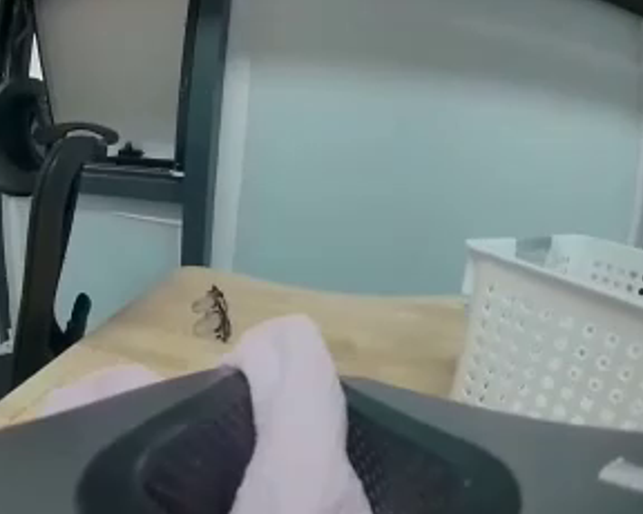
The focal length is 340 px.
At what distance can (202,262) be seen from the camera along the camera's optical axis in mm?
1029

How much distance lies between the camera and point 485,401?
0.927 ft

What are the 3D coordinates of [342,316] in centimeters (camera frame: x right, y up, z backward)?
(3.9, -10.9, -62.8)

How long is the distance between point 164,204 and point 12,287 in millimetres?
922

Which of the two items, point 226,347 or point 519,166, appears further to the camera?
point 519,166

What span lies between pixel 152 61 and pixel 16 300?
4.066 ft

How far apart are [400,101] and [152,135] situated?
89.8 cm

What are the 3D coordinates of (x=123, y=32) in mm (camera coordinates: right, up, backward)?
(-728, 826, -958)

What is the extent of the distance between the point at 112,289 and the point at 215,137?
0.74m

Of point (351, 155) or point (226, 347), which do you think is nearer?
point (226, 347)

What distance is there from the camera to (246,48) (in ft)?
3.11

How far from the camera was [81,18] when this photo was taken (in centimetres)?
92.4

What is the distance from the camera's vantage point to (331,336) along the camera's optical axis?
0.55 m

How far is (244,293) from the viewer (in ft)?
2.21

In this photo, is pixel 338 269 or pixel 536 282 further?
pixel 338 269

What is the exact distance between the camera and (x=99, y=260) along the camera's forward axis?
3.795 feet

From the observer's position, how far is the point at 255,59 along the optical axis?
963 mm

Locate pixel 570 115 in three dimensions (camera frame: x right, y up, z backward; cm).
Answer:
(90.1, 47.2, -101.2)

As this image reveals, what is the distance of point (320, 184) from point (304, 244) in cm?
21.0

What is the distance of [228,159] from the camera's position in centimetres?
104.1

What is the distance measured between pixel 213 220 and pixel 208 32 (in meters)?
0.59

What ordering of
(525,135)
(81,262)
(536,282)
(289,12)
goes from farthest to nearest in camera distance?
(81,262) → (525,135) → (289,12) → (536,282)

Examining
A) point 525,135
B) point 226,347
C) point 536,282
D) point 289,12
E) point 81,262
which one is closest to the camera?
point 536,282
